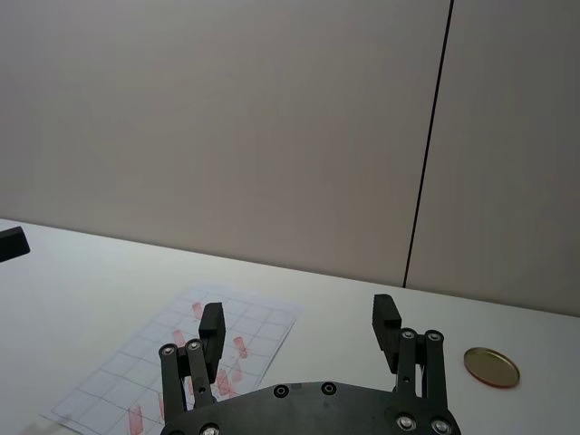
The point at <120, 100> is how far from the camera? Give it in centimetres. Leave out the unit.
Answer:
65.2
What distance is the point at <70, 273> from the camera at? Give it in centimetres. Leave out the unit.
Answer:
64.4
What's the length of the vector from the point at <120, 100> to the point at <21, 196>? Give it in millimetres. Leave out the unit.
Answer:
382
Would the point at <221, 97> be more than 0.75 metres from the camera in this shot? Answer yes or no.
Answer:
No
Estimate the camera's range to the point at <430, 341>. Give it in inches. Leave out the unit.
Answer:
5.6
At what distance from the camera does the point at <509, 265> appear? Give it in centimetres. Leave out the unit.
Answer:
56.8
